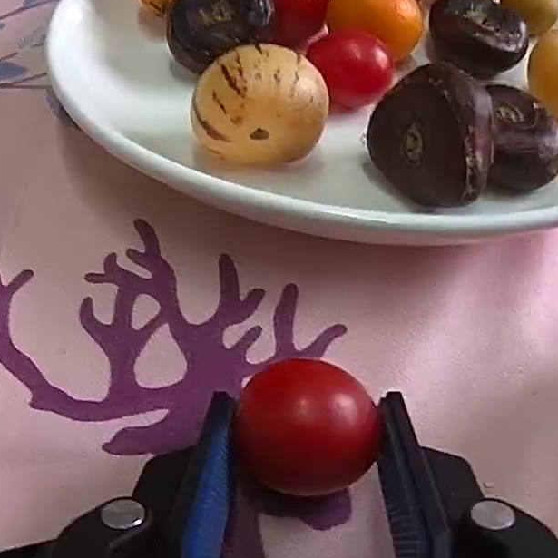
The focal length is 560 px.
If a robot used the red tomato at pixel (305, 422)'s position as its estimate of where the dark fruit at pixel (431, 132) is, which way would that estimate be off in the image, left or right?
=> Left.
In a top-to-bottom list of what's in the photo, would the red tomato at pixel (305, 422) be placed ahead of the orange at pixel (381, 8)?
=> No.
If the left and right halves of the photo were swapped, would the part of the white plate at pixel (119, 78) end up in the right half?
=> Yes.
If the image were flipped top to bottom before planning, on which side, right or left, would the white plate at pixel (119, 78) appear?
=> Left.
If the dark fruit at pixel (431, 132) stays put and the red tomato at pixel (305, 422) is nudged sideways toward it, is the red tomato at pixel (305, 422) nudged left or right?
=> Right.
